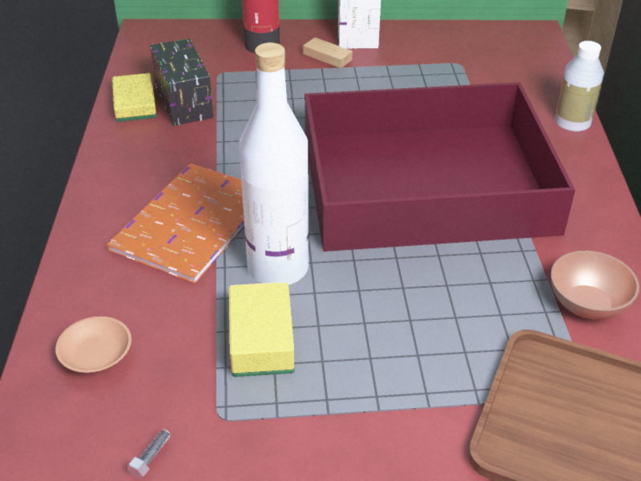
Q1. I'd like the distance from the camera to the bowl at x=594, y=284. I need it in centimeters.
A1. Roughly 107.6 cm.

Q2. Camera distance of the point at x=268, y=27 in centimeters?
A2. Roughly 146.8 cm.

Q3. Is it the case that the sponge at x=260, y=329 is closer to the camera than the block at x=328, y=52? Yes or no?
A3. Yes

